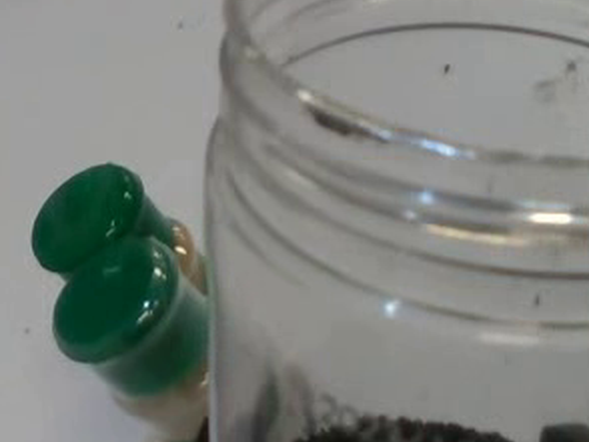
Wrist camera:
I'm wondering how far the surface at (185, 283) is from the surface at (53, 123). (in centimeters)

28.3

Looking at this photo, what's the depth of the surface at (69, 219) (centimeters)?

33.0

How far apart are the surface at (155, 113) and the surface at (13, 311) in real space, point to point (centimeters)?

10.8

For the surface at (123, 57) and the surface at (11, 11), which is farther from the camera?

surface at (11, 11)

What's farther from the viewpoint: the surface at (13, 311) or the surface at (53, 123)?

surface at (53, 123)

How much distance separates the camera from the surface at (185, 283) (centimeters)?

30.3

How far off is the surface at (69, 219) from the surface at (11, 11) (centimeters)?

35.8

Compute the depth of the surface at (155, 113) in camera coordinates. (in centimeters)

52.8

